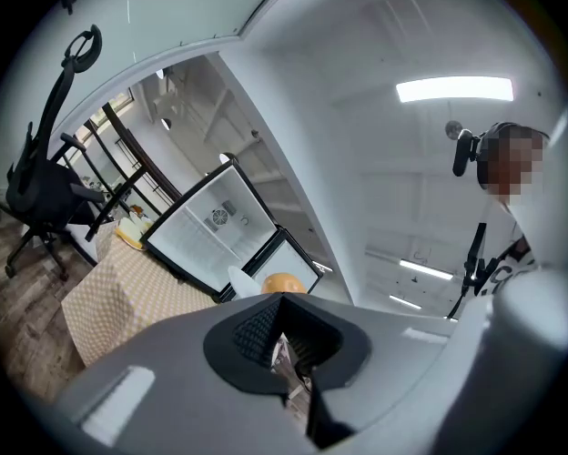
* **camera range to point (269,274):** 25.5in
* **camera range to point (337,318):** 2.7in
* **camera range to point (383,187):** 95.0in
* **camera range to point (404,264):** 96.6in
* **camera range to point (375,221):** 124.1in
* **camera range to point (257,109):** 47.9in
